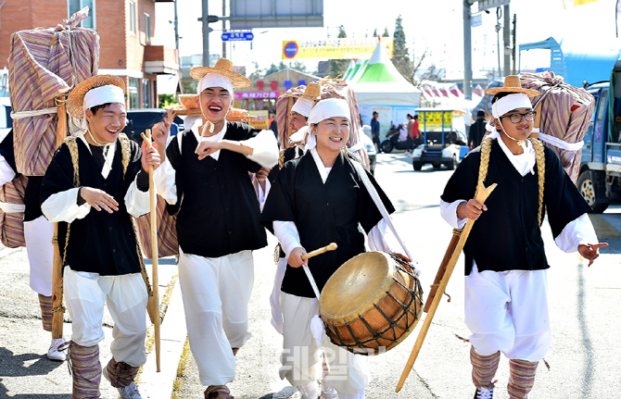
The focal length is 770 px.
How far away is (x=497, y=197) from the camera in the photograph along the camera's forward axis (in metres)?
4.61

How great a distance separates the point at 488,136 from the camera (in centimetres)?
479

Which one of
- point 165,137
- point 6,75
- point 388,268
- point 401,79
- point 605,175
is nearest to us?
point 388,268

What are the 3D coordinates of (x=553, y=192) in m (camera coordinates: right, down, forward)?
(1.48, -0.04, 4.68)

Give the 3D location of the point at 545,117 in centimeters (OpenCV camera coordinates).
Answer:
(166, -58, 544)

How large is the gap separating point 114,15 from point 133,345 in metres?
28.6

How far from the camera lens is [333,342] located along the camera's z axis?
13.8 ft

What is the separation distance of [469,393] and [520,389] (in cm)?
62

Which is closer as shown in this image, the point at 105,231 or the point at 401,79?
the point at 105,231

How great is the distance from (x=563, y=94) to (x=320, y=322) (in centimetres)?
248

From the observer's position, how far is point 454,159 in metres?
24.6

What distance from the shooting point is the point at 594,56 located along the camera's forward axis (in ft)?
69.5

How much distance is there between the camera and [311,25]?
112ft

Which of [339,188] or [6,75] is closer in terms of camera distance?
[339,188]

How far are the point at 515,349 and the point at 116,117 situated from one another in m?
2.80

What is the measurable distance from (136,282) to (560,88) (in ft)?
10.6

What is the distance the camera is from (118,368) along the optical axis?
15.9ft

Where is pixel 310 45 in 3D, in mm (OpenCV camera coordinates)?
(-42, -13804, 69188)

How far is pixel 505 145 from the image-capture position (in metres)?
4.68

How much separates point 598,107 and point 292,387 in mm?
9973

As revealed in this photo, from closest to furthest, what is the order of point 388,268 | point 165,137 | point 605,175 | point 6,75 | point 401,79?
1. point 388,268
2. point 165,137
3. point 605,175
4. point 6,75
5. point 401,79

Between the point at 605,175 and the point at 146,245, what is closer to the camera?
the point at 146,245

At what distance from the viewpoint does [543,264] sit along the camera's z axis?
4578 mm
